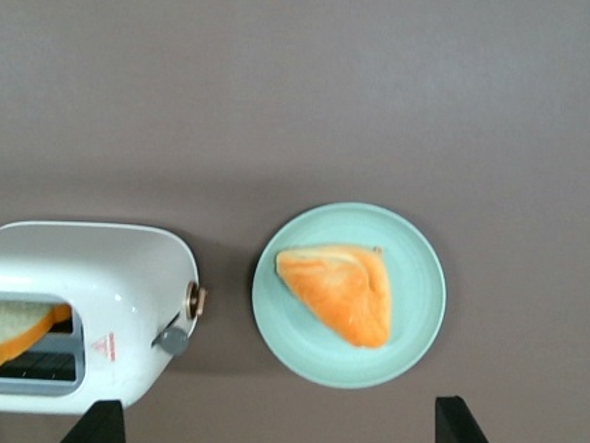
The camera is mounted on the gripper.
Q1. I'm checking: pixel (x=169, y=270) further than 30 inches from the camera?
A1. Nope

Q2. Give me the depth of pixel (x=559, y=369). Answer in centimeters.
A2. 56.6

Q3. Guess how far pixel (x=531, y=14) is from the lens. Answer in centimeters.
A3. 50.1

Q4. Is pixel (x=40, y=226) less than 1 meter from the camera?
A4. Yep

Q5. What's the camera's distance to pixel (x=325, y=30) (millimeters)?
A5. 520

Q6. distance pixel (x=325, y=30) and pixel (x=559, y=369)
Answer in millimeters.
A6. 441

